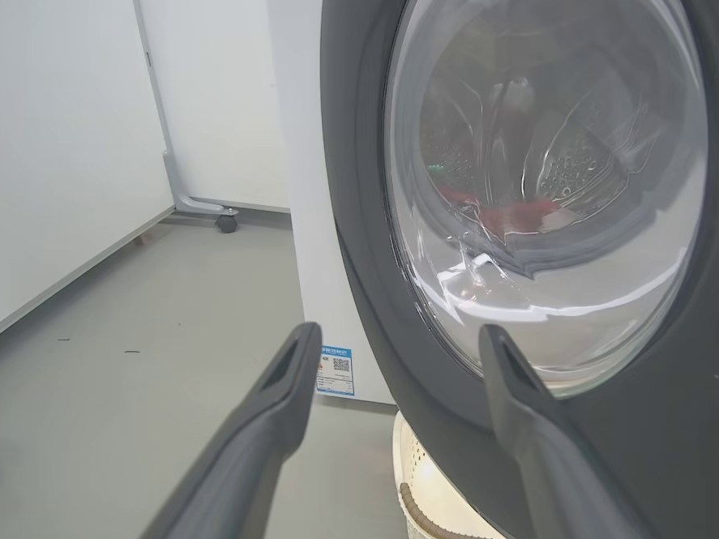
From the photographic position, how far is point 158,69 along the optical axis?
1140mm

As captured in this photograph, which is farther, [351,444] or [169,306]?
[169,306]

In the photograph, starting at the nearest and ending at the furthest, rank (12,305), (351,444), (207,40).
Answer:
(351,444) → (12,305) → (207,40)

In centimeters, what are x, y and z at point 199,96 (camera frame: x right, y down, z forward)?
(-42.9, -46.8, 114.9)

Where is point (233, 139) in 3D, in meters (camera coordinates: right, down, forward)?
(-0.352, -0.364, 1.189)

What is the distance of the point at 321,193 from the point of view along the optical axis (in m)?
0.47

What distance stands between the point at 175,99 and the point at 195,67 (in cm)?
11.5

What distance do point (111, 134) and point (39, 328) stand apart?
0.48 metres

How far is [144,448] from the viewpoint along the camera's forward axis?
0.61 m

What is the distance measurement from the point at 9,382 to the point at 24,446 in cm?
18.1

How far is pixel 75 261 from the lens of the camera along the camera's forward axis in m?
0.95

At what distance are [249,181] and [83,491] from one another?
89.9cm

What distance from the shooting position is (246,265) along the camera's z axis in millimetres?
1108

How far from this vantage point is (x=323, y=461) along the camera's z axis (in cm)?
57.4

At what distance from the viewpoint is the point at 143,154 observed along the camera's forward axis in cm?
116.0

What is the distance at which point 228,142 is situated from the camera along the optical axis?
1196mm

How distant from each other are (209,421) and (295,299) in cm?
35.9

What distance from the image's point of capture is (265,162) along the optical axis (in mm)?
1199

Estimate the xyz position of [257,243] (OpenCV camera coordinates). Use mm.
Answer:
(-301, -72, 1225)

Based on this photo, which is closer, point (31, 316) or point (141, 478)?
point (141, 478)

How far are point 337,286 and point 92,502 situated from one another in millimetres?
436

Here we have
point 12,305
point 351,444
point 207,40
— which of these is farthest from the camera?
point 207,40

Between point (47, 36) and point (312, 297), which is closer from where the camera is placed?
point (312, 297)
